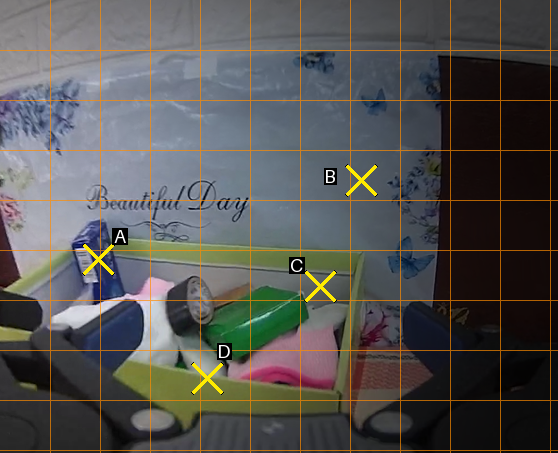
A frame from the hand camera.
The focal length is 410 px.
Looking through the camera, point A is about 345 millimetres away.
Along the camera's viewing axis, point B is 310 millimetres out.
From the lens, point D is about 200 millimetres away.
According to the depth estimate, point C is 340 millimetres from the camera.
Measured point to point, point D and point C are 160 millimetres apart.
